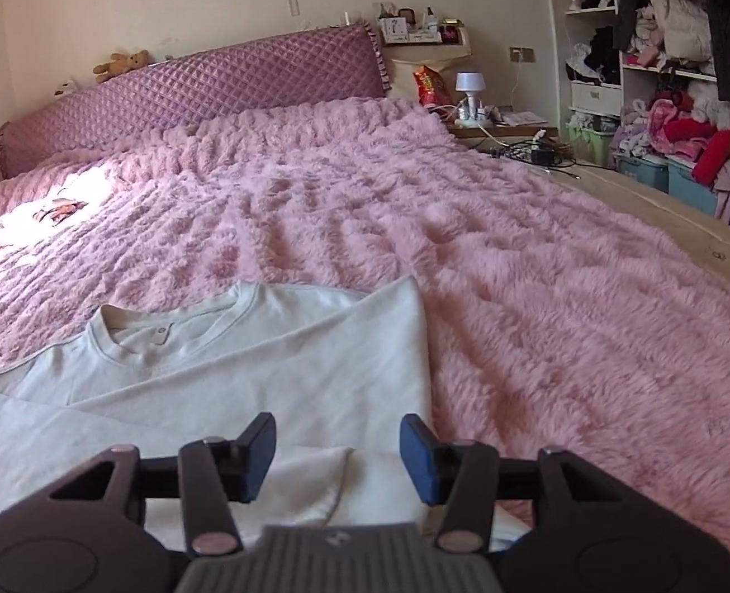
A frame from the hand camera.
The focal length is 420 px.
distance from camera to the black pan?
This image doesn't seem to have a black pan in it.
distance camera the lamp
Approximately 1312 millimetres
